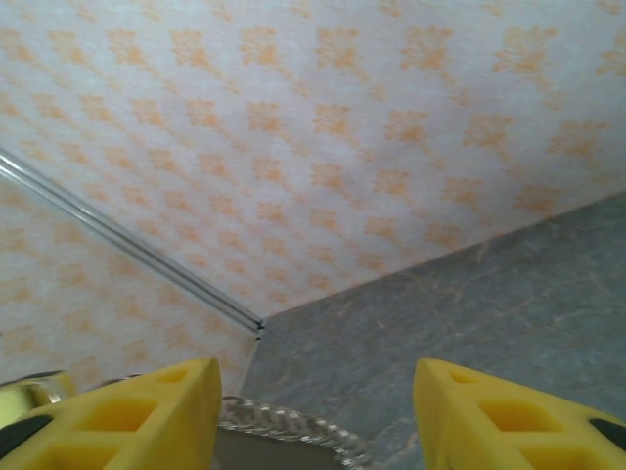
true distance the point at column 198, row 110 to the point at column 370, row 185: 26.8 cm
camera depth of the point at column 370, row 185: 55.9 cm
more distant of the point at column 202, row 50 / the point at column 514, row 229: the point at column 514, row 229
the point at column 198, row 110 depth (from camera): 54.0 cm
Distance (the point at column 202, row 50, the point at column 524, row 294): 49.6 cm
